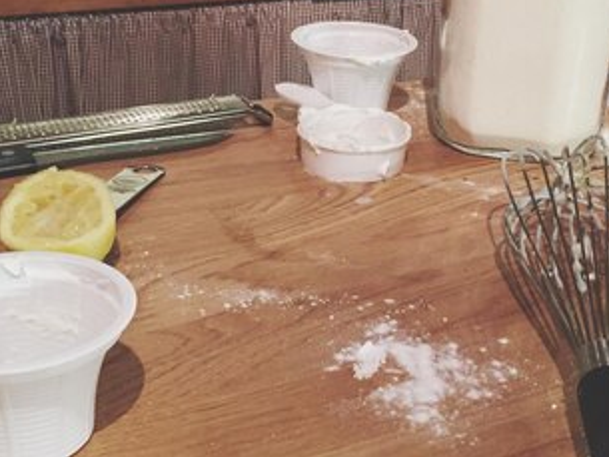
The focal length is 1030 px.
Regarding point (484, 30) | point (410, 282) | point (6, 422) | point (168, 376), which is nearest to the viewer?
point (6, 422)

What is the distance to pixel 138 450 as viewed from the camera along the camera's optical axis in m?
0.55

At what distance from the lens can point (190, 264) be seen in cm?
73

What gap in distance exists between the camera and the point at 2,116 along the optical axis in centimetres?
165

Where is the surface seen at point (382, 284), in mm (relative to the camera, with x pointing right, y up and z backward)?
(54, -39, -714)

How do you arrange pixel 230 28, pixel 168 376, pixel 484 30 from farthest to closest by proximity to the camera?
1. pixel 230 28
2. pixel 484 30
3. pixel 168 376

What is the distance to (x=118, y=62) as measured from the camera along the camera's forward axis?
167 cm

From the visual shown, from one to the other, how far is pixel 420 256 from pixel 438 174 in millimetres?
150

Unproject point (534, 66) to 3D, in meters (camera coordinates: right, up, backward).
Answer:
(0.19, 0.14, -0.86)

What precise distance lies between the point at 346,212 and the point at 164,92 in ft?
3.21

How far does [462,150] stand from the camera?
36.4 inches

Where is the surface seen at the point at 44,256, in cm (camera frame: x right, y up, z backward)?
(-15, -2, -59)

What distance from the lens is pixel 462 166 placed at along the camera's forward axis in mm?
901

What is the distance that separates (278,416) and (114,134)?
385mm

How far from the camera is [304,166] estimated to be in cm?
88

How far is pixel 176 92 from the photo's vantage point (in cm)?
174

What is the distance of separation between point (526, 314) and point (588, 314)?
0.05 m

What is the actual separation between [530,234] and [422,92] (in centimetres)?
34

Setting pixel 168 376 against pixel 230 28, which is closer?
pixel 168 376

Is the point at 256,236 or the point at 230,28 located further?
the point at 230,28

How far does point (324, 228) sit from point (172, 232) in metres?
0.11

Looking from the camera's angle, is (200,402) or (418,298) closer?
(200,402)

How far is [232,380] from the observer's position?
606 mm
